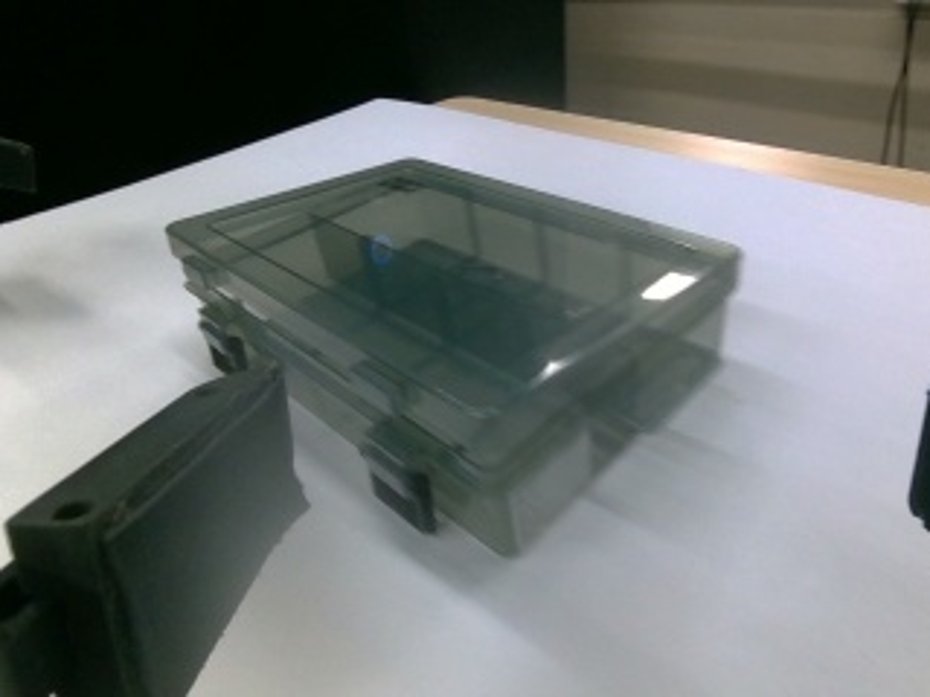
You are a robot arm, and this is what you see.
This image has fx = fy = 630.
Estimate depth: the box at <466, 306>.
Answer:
Approximately 25.2 cm.
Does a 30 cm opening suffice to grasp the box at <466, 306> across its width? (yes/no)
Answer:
yes
